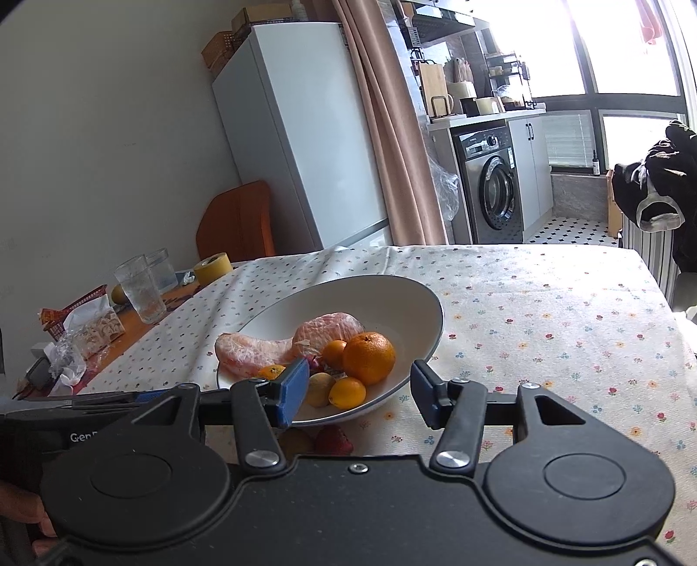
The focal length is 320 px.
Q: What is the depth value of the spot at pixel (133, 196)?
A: 1.11 metres
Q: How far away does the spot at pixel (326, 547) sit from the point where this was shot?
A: 0.04 metres
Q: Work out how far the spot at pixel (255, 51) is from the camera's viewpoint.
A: 0.85 metres
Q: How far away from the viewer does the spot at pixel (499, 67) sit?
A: 2.03 metres
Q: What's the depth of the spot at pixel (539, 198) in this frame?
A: 2.10 metres
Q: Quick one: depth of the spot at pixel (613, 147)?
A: 1.75 metres
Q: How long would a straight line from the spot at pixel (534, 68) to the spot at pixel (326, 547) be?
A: 2.99 metres
